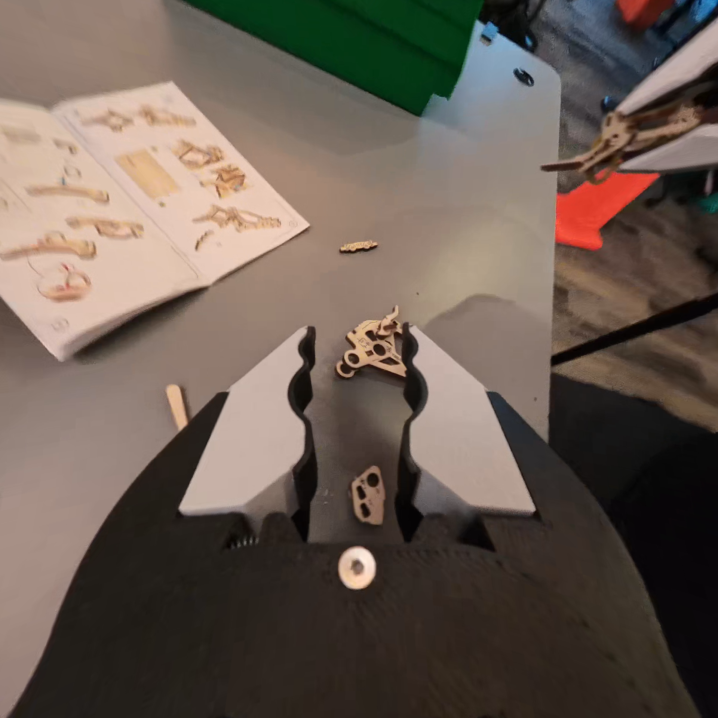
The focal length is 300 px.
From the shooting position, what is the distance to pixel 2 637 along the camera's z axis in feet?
0.409

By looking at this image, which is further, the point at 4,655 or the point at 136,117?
the point at 136,117

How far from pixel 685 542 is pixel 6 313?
431 millimetres

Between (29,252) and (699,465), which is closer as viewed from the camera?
(29,252)

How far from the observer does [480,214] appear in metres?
0.301

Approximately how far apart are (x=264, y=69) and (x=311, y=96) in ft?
0.153

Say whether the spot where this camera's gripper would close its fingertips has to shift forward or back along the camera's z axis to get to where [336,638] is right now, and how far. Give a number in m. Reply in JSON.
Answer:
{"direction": "back", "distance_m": 0.110}

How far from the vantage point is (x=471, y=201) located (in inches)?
11.93

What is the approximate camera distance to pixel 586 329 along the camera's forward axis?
1313 millimetres

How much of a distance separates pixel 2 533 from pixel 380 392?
0.196m

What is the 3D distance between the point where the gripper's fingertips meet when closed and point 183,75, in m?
0.280

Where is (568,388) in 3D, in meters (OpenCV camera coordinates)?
(0.195, 0.028, 0.280)

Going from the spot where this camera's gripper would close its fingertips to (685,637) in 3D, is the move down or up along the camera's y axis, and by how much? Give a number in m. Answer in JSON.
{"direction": "down", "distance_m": 0.173}

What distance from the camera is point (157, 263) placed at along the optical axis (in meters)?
0.184

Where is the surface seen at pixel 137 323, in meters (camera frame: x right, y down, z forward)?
(-0.131, -0.021, 0.178)

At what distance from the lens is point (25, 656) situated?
125 millimetres

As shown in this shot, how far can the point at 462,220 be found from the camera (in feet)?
0.950

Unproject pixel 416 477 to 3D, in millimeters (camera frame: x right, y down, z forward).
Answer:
(13, 27, 69)

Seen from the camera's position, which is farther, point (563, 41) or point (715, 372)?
point (563, 41)

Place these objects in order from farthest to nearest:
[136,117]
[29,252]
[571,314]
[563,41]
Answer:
[563,41]
[571,314]
[136,117]
[29,252]

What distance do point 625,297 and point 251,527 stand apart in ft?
6.444

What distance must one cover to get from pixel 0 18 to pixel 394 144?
0.307 metres

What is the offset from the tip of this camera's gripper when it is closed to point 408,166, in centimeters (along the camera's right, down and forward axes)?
(4.8, -17.1, 14.1)

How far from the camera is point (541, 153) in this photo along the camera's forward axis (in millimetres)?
371

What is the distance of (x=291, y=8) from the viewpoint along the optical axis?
26.4 centimetres

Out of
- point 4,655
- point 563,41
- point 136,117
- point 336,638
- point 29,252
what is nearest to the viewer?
point 336,638

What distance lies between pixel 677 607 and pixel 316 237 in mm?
333
